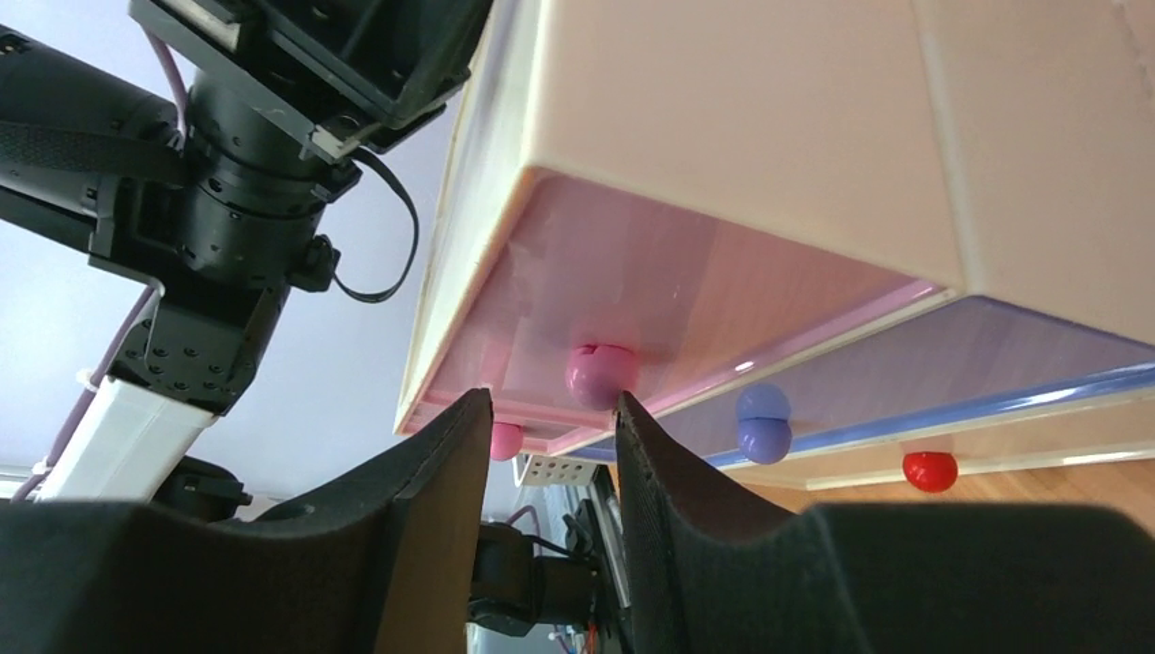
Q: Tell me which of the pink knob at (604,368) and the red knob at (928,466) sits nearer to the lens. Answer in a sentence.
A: Out of the pink knob at (604,368) and the red knob at (928,466), closest to the camera is the pink knob.
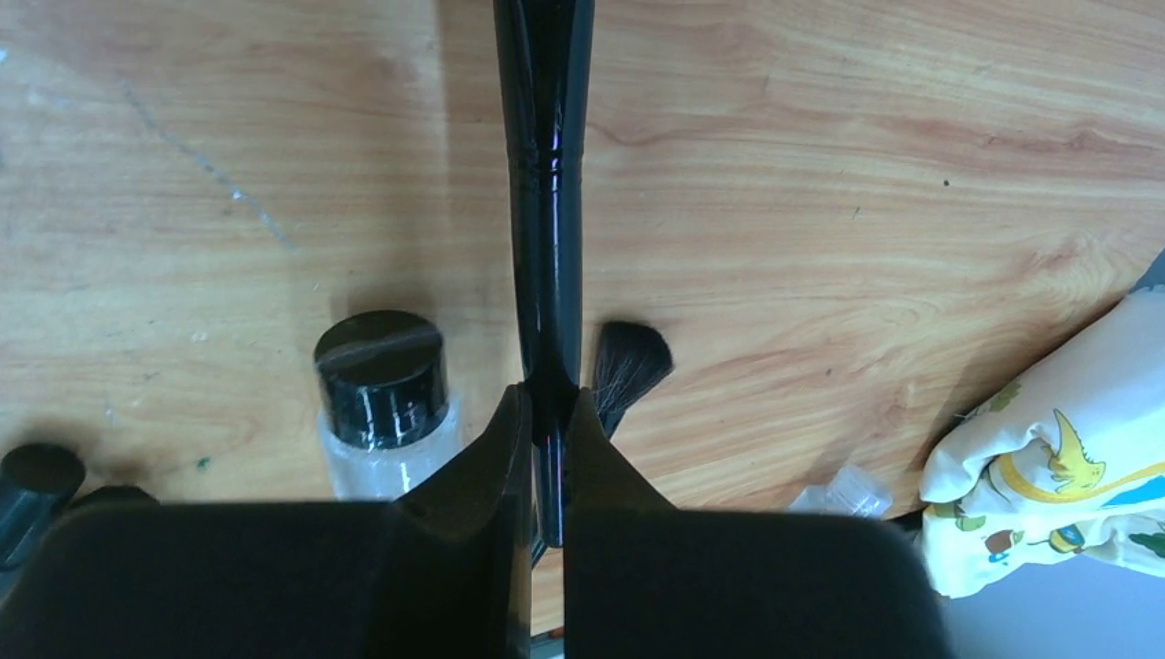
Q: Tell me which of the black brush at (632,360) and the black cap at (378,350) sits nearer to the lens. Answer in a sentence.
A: Out of the black brush at (632,360) and the black cap at (378,350), closest to the camera is the black cap.
